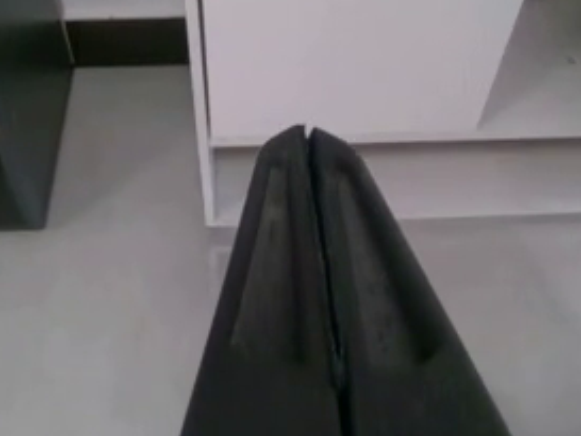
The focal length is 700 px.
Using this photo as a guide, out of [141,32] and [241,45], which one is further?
[141,32]

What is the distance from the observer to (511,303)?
604 mm

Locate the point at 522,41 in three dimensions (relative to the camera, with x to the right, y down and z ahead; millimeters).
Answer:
(201, -155, 612)

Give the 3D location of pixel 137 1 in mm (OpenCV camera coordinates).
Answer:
(-159, -224, 701)

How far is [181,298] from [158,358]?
5.6cm

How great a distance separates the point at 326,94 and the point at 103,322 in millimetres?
262

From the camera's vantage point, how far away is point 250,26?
0.46m

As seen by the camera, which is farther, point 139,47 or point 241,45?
point 139,47

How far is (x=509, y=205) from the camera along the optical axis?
0.62 meters

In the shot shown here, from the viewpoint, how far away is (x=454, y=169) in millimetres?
625

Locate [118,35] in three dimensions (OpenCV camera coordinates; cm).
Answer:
(-18.3, -19.4, 72.0)

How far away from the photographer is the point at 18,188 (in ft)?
1.85

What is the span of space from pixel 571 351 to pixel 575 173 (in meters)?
0.16

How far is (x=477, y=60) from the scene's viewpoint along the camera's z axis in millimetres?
501

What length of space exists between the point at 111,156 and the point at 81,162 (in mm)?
29

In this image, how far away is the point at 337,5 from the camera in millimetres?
455

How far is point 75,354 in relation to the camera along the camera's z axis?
56.0cm

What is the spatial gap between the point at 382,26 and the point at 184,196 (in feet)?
0.88

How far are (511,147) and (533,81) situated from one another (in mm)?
70

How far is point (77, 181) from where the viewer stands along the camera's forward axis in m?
0.65
